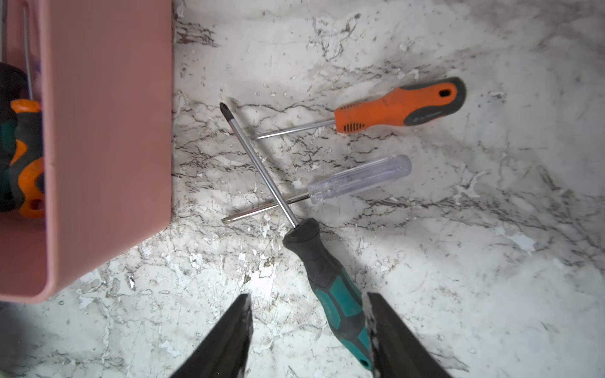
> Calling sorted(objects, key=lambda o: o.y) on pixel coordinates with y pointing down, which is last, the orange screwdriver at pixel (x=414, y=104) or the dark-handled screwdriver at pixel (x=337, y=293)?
the dark-handled screwdriver
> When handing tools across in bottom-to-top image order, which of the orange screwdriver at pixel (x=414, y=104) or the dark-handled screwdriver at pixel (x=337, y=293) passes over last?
the orange screwdriver
